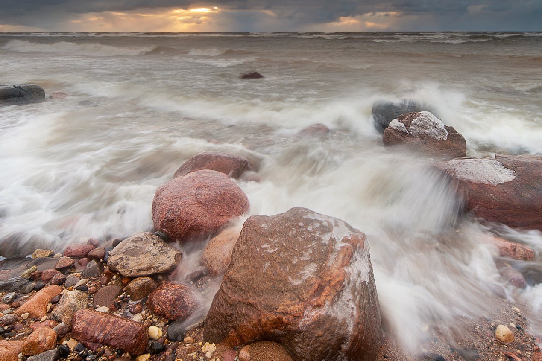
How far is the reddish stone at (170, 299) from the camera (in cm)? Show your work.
Endpoints: (146, 303), (200, 303)
True size ≈ 37.3 cm
Size in pixels = 200 − 146 = 54 px
Focal length ≈ 350 px
Depth = focal length × true size / size in pixels = 350 × 37.3 / 54 = 241.8 cm
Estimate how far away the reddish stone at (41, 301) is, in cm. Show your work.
Endpoints: (19, 316), (57, 285)
True size ≈ 33.6 cm
Size in pixels = √((57 − 19)² + (316 − 285)²) = 49 px
Depth = focal length × true size / size in pixels = 350 × 33.6 / 49 = 240.0 cm
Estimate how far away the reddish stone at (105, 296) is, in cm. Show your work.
Endpoints: (116, 285), (96, 305)
True size ≈ 20.7 cm
Size in pixels = √((116 − 96)² + (305 − 285)²) = 28 px
Depth = focal length × true size / size in pixels = 350 × 20.7 / 28 = 258.8 cm
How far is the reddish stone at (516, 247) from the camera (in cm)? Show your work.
Endpoints: (494, 243), (534, 254)
True size ≈ 39.2 cm
Size in pixels = √((534 − 494)² + (254 − 243)²) = 41 px
Depth = focal length × true size / size in pixels = 350 × 39.2 / 41 = 334.6 cm
